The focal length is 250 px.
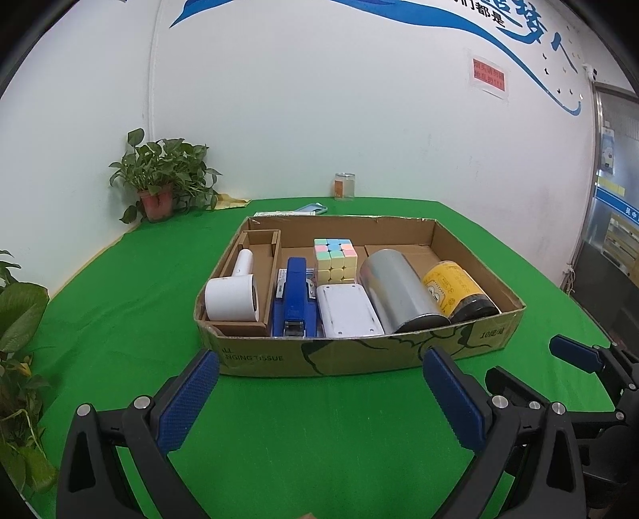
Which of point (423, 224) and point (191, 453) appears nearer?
point (191, 453)

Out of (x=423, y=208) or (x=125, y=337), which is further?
(x=423, y=208)

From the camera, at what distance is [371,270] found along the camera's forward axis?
38.0cm

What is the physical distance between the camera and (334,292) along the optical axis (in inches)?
13.67

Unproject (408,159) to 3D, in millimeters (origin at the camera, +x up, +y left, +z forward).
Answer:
(558, -434, 1043)

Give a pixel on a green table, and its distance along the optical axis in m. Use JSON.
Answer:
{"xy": [120, 319], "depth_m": 0.341}

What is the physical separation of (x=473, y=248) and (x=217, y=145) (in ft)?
3.378

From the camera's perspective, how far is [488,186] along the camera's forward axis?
116.1 centimetres

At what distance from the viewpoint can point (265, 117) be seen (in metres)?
0.858

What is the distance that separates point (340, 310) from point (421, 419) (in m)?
0.172

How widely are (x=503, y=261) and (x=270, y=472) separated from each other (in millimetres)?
690

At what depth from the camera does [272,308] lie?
32.4cm

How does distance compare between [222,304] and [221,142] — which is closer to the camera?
[222,304]

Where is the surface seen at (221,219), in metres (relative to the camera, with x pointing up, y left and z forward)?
(0.186, 0.322, 0.767)

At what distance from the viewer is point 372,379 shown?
0.279 m

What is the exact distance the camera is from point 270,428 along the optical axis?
22.3 centimetres

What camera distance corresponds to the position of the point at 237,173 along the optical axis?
0.958 meters

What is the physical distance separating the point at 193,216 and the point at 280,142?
0.470 meters
